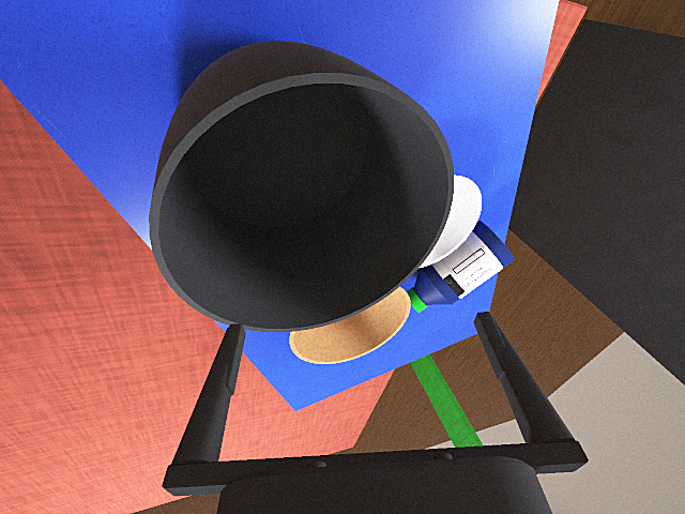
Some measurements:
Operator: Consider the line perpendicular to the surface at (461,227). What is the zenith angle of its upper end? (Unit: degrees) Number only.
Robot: 58
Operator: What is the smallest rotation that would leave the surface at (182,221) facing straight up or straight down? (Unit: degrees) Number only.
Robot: 86
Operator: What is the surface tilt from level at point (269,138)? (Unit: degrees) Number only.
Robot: 0
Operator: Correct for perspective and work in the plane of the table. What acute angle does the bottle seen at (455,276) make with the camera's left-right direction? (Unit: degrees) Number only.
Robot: 38
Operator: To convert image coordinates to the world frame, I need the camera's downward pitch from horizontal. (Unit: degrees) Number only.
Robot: 44
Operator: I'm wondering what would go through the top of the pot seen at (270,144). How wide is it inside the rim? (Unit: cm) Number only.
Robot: 15.7
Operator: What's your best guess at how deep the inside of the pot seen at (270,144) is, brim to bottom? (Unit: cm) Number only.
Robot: 10.9
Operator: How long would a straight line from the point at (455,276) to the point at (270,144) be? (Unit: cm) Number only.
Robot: 24.3
